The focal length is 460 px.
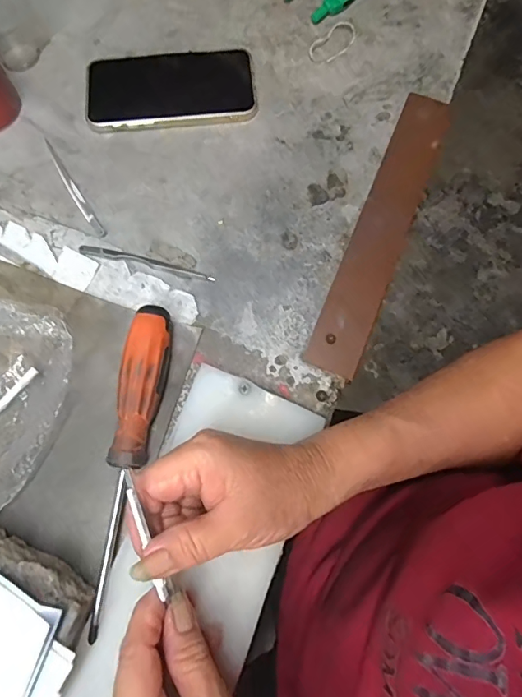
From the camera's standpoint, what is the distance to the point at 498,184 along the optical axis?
1.099m

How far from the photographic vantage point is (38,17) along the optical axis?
404 millimetres

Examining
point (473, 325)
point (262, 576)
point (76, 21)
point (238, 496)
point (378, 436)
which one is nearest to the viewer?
point (238, 496)

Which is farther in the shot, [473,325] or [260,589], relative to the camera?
[473,325]

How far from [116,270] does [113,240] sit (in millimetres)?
26

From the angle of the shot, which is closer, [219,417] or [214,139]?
[219,417]

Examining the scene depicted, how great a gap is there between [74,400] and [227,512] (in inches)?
6.04

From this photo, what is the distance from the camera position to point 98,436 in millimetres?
328

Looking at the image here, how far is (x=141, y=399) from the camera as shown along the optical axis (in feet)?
0.991

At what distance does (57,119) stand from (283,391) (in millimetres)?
308

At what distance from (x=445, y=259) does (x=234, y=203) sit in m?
0.827

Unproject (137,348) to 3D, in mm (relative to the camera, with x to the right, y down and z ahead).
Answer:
(-83, 0, 306)

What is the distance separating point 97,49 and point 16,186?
156 millimetres

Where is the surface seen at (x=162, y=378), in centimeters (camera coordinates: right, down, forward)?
(-6.8, 2.0, 31.5)

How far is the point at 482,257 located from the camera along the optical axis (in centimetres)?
107.1

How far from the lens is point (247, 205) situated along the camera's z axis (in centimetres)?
36.8

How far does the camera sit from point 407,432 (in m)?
0.279

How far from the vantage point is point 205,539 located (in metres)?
0.235

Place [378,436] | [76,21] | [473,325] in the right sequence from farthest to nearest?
[473,325] → [76,21] → [378,436]

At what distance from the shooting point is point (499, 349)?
0.303m

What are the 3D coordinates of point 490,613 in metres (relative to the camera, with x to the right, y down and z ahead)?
(0.087, 0.100, 0.196)

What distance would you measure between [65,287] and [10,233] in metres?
0.071

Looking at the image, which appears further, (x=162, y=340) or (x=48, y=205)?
(x=48, y=205)
